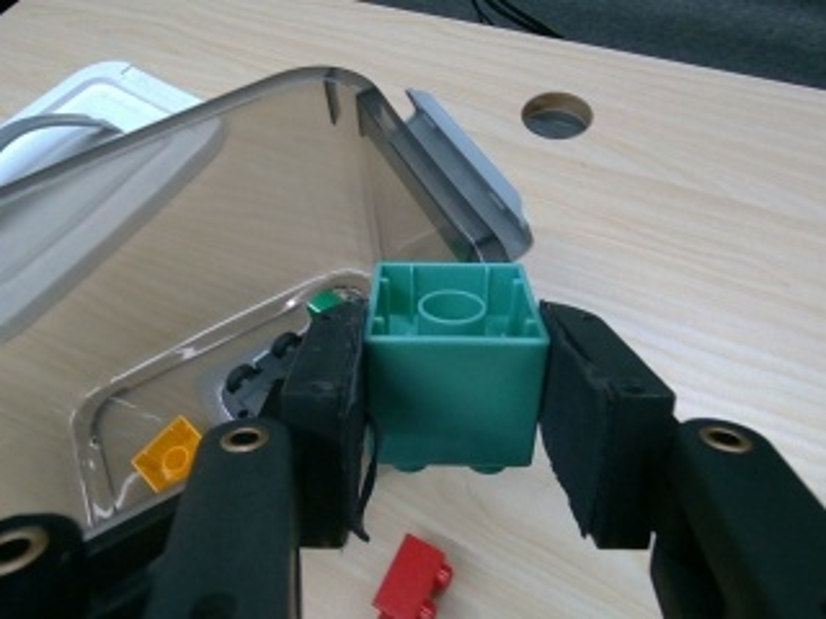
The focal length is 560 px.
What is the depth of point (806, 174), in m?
0.354
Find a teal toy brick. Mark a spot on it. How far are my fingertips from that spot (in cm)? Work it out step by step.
Where the fingertips would meet: pixel (448, 352), depth: about 11.2 cm
Teal toy brick: pixel (453, 364), depth: about 9.1 cm
Ahead = object depth - fingertip depth = 9.1 - 11.2 = -2.1 cm
Right of the fingertips: about -0.1 cm
Down from the fingertips: about 0.1 cm
Total distance = sqrt(ahead^2 + right^2 + down^2) = sqrt((-2.1)^2 + (-0.1)^2 + 0.1^2) = 2.1 cm
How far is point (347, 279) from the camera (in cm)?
34.7
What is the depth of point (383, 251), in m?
0.312
